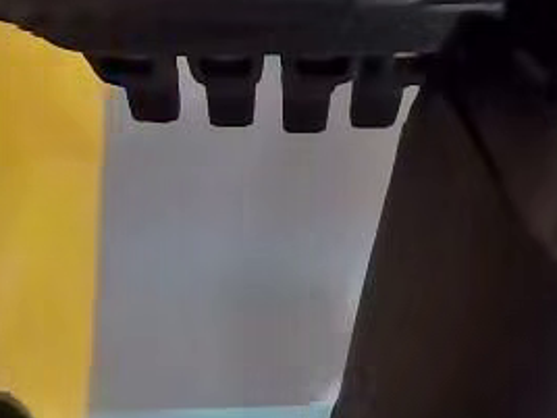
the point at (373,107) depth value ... 12.2 cm
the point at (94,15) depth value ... 6.7 cm
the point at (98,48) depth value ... 8.5 cm
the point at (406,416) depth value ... 6.2 cm
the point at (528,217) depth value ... 4.8 cm
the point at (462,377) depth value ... 5.5 cm
